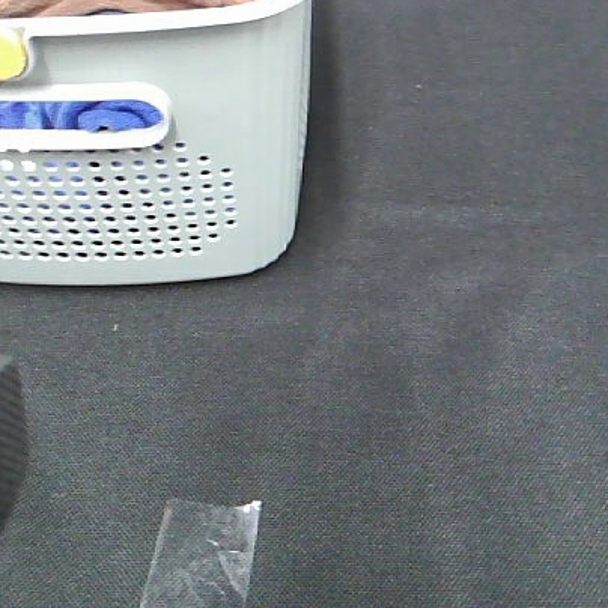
To drag the blue cloth at pixel x=66, y=116 away from the centre of the photo, which way should it be pulled, right or left?
A. right B. left
Answer:
B
Mirror this picture across its vertical midline: is the grey perforated basket at pixel x=100, y=209 now left or right of centre?
A. right B. left
Answer:
A
